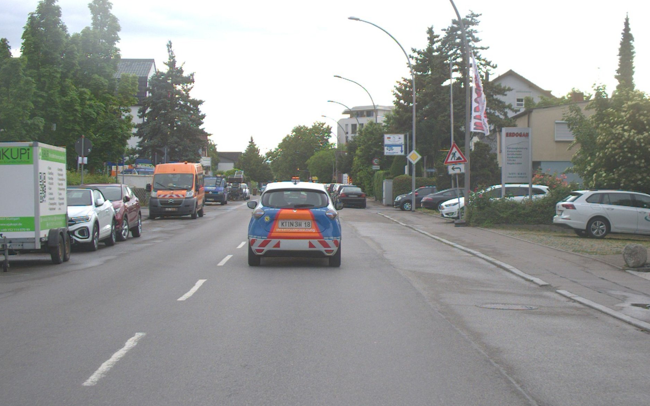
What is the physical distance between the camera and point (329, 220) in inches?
823

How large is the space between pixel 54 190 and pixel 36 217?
2.16 feet

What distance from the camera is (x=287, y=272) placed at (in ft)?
66.7

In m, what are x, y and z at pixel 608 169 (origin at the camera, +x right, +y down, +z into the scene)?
(9.95, -1.19, 41.85)

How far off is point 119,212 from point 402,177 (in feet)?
166

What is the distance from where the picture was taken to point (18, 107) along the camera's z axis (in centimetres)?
3956

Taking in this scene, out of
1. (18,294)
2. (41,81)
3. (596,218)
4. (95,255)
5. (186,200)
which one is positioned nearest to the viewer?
(18,294)

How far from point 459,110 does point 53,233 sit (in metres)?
54.3

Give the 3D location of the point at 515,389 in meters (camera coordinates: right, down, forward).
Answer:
(1.46, 1.42, 9.16)

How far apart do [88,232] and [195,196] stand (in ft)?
80.4

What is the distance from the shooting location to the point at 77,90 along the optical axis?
46.3 metres

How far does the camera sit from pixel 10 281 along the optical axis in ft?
61.4

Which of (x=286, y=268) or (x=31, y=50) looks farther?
(x=31, y=50)

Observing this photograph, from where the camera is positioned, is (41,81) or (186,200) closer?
(41,81)

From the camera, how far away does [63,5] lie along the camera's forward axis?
45980mm

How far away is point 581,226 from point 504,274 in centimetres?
1402

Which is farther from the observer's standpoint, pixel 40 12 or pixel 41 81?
pixel 40 12

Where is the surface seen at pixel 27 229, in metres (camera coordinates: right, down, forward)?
(-5.51, 0.49, 22.13)

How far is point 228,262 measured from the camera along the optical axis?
2261 cm

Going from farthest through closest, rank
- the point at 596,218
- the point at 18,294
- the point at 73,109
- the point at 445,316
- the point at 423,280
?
the point at 73,109, the point at 596,218, the point at 423,280, the point at 18,294, the point at 445,316

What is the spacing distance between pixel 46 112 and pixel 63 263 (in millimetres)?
22672

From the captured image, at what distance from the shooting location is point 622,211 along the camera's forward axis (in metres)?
34.9

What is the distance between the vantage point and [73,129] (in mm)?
45321
